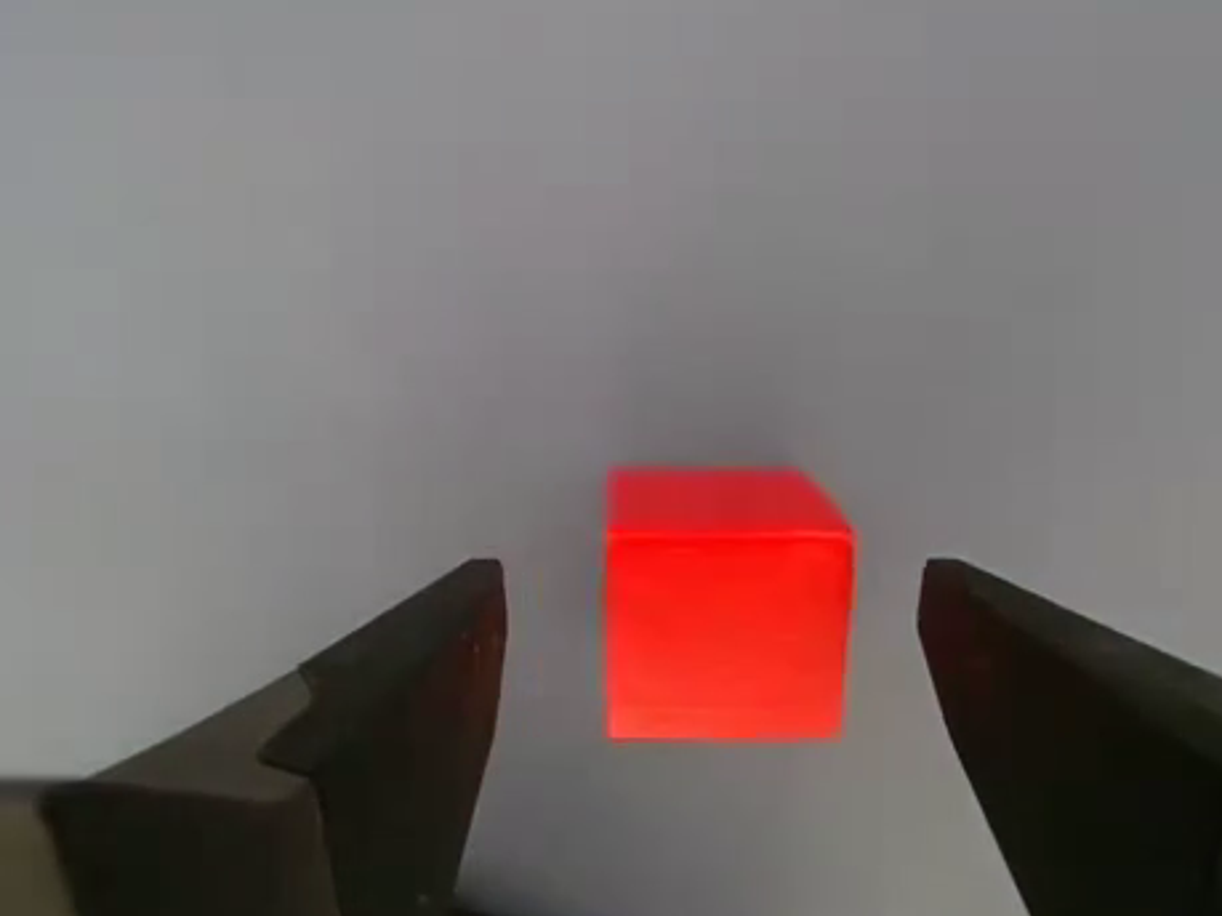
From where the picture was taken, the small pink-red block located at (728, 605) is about 10 centimeters away.
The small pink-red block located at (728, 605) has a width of 3 centimeters.
